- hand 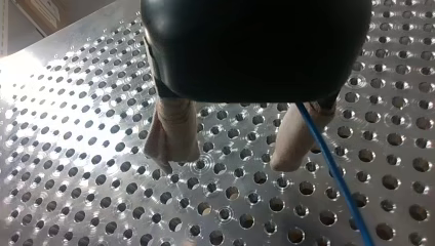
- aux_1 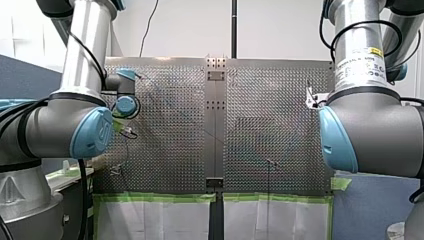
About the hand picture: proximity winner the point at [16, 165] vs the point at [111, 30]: the point at [16, 165]
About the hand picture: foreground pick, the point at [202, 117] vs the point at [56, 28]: the point at [202, 117]
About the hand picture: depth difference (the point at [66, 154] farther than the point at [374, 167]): 0.070 meters
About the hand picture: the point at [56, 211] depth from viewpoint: 0.219 meters
